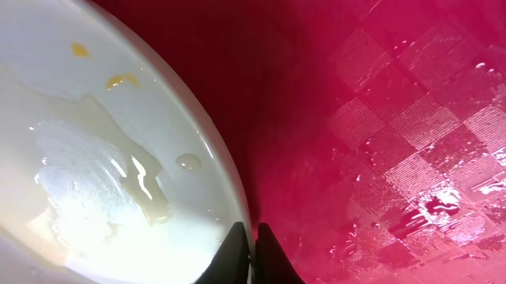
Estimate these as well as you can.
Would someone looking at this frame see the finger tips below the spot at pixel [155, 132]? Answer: Yes.
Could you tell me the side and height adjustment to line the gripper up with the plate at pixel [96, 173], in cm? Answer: 6.5 cm to the left, 1.4 cm up.
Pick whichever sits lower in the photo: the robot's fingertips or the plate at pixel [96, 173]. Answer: The robot's fingertips.
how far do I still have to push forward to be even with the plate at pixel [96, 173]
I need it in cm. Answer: 1.9 cm.
